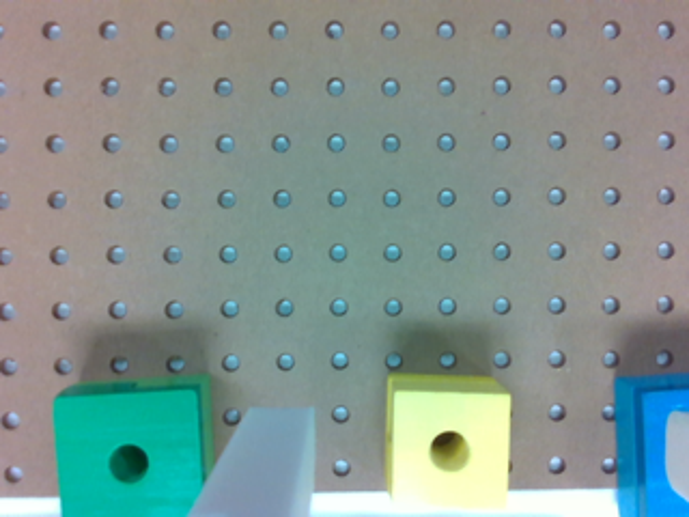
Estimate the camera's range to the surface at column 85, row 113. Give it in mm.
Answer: Measured from the camera, the surface at column 85, row 113 is 300 millimetres away.
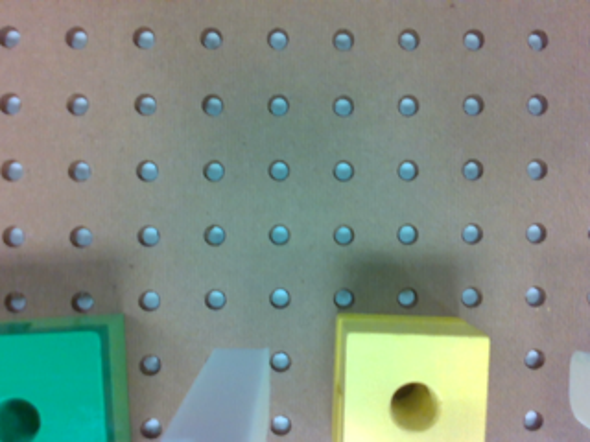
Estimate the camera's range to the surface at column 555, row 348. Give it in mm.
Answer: Measured from the camera, the surface at column 555, row 348 is 227 millimetres away.
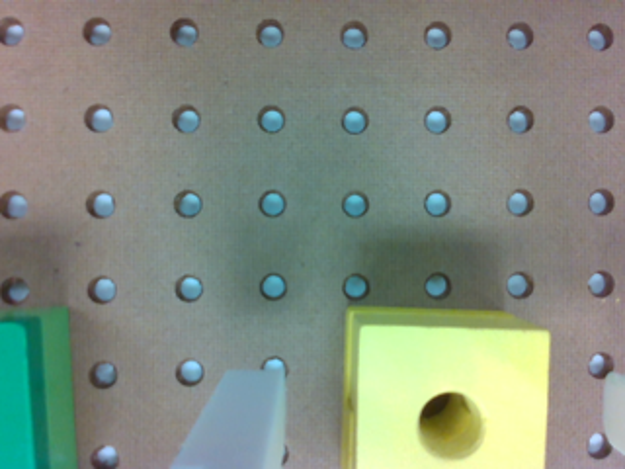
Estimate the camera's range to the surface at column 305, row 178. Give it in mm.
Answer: Measured from the camera, the surface at column 305, row 178 is 181 millimetres away.
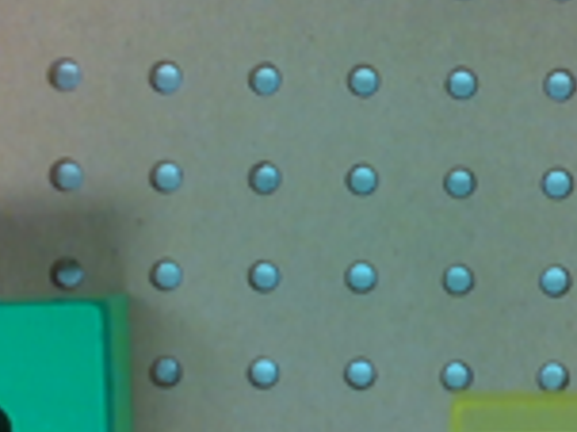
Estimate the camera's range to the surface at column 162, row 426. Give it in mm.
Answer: Measured from the camera, the surface at column 162, row 426 is 306 millimetres away.
